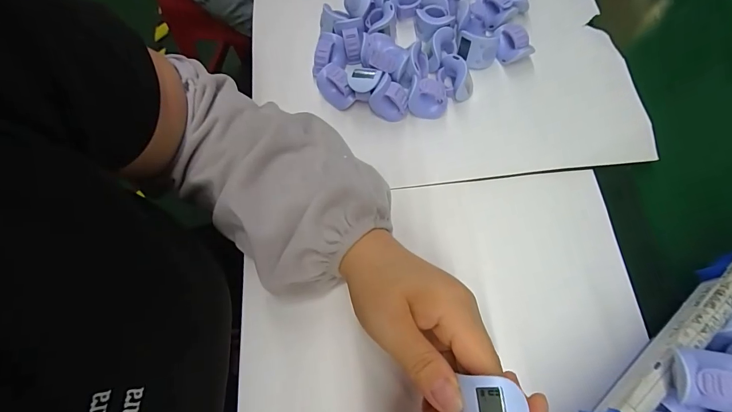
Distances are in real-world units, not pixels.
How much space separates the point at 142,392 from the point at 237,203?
12.0 centimetres

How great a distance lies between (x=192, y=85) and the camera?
0.895ft

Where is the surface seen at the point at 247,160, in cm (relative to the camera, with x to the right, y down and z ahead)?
(-8.4, -3.2, 25.7)

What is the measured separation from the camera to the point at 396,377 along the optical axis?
0.274 m

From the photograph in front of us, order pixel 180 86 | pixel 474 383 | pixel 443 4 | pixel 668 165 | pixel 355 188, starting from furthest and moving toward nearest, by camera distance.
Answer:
pixel 668 165 → pixel 443 4 → pixel 180 86 → pixel 355 188 → pixel 474 383

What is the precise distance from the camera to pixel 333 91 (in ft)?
1.124

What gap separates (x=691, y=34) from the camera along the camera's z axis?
1295mm

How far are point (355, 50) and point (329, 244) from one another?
213mm

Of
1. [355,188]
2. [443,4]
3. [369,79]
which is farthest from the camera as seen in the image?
[443,4]

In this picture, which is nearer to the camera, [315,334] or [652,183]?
[315,334]

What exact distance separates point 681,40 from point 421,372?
178.9cm

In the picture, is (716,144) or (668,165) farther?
(668,165)

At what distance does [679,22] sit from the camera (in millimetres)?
1305

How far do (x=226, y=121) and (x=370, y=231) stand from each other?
135 millimetres

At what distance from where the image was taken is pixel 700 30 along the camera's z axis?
1.272 m

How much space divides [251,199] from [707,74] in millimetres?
1822

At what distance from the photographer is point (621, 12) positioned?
4.670 feet

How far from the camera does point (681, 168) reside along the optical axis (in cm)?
148.6

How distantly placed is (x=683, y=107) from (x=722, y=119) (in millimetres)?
135

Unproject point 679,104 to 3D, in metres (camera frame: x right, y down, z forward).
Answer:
(1.280, -0.414, 1.420)

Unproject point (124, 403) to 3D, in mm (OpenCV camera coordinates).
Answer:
(-118, 96, 182)

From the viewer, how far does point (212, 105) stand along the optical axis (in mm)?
275

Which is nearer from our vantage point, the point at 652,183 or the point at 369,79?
the point at 369,79
